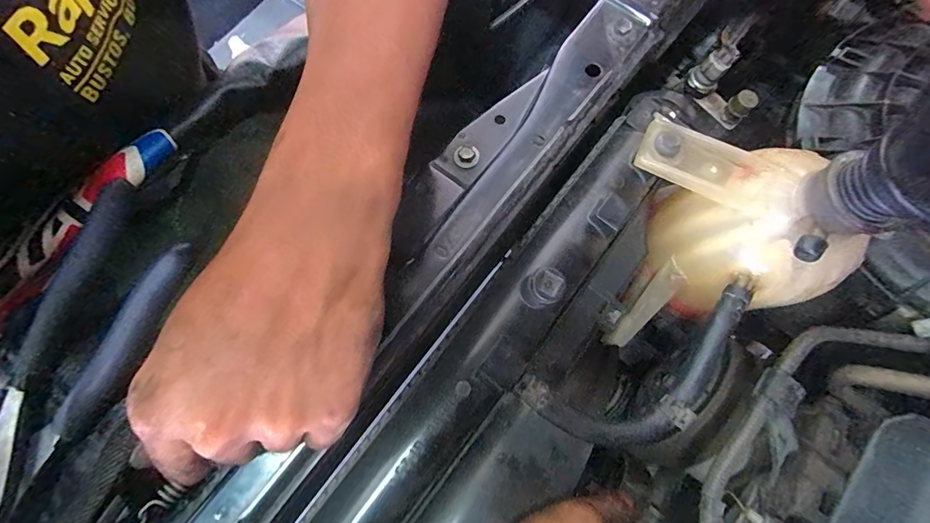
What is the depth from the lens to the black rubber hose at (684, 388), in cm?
23.4
